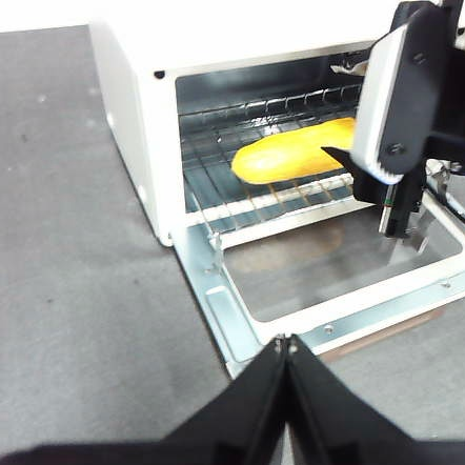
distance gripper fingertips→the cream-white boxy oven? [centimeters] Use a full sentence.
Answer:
The gap from the gripper tips to the cream-white boxy oven is around 36.0 centimetres.
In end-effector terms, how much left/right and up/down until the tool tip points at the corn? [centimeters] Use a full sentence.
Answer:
Getting the TCP in line with the corn takes 0.3 centimetres right and 0.5 centimetres up.
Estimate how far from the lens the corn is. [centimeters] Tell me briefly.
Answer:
The corn sits 42.0 centimetres from the camera.
